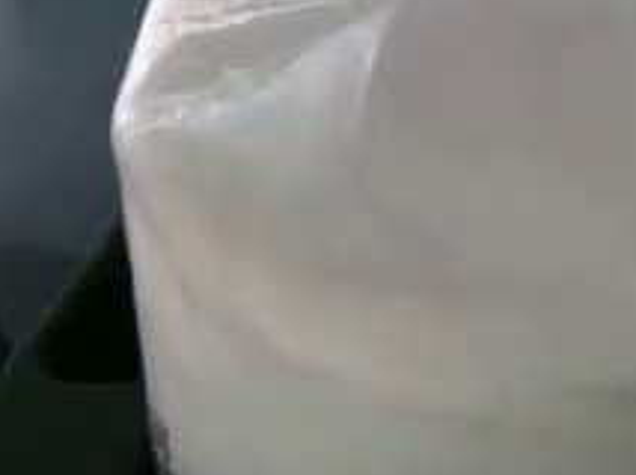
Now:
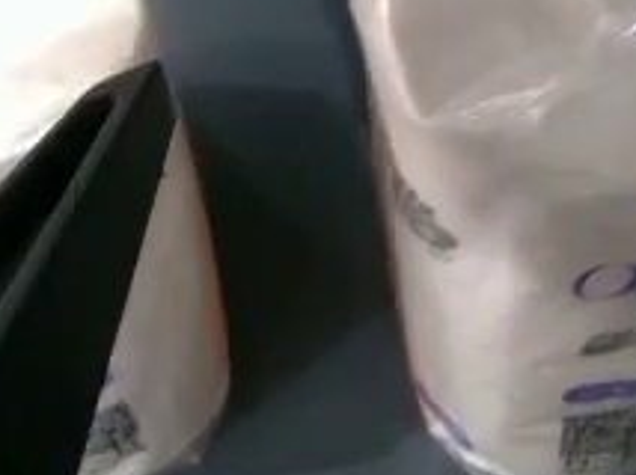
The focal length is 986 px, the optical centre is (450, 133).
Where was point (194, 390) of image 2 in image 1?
out of view
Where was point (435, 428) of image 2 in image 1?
out of view
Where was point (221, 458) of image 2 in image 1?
out of view
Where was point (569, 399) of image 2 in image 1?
out of view
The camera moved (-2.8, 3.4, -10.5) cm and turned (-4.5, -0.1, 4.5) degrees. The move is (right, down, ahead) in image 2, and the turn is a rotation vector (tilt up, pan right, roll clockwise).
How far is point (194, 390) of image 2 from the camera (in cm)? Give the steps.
Match in image 1: out of view, so can't triangulate
Estimated depth ≈ 27.0 cm
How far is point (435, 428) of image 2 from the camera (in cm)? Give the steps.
Match in image 1: out of view, so can't triangulate
Estimated depth ≈ 27.7 cm
